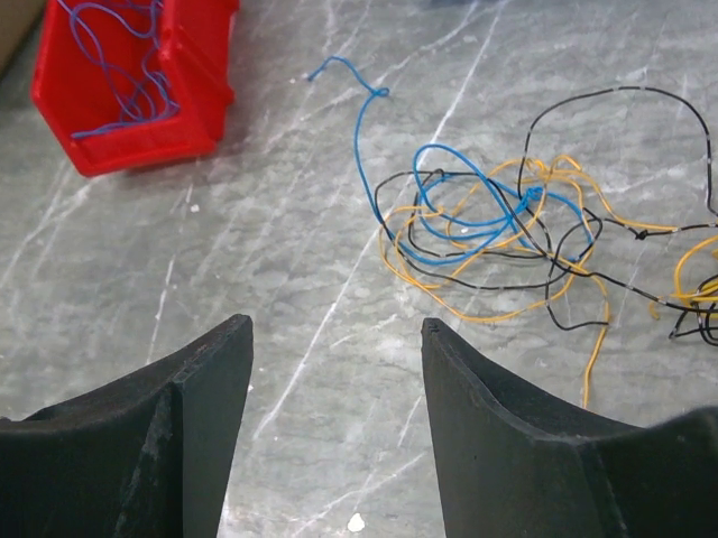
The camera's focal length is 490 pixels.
> What is the depth value of the point at column 278, row 181, in centimeters?
35.0 centimetres.
> Let me know the depth of the point at column 65, row 259. (Unit: centimeters)
39.8 centimetres.
> Pick the nearer of the point at column 217, row 464 and the point at column 136, row 174.
The point at column 217, row 464.
> Estimate how far the point at column 136, row 174 lies from the point at column 278, row 181 in the physical scene. (Unit: centimeters)
13.4 centimetres.
